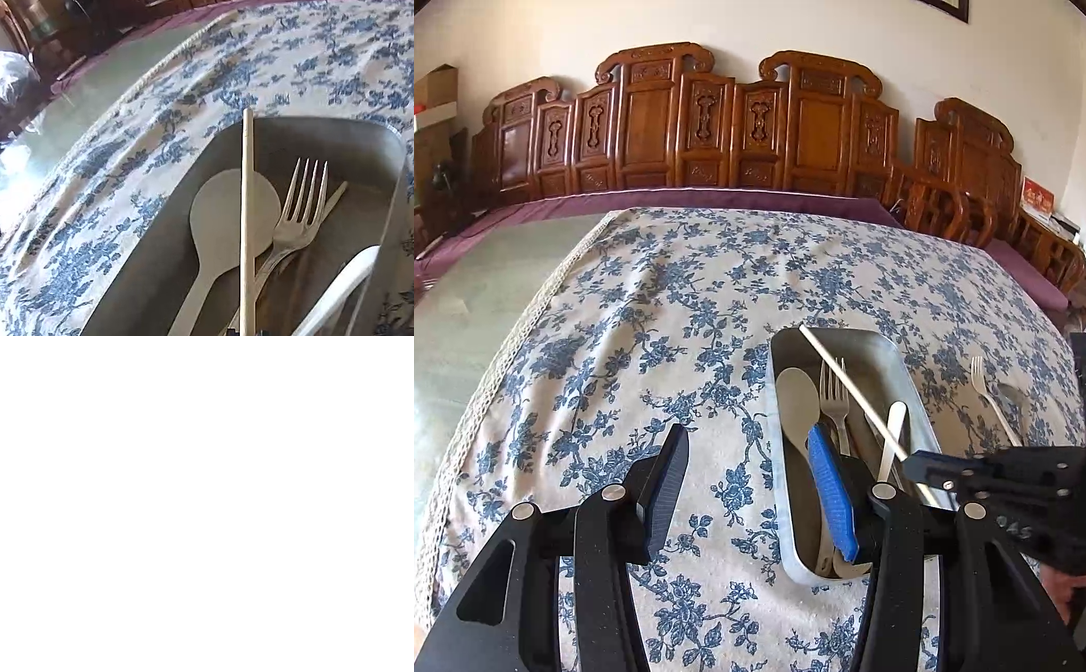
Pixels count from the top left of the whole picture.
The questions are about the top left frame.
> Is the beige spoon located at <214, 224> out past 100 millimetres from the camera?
Yes.
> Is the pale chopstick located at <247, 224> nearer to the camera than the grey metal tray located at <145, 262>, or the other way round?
pale chopstick
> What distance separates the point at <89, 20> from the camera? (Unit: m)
1.672
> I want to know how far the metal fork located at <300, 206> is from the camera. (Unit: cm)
20.8
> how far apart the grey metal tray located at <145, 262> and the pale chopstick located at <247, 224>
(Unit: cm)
6.9
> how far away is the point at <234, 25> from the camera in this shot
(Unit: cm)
61.8
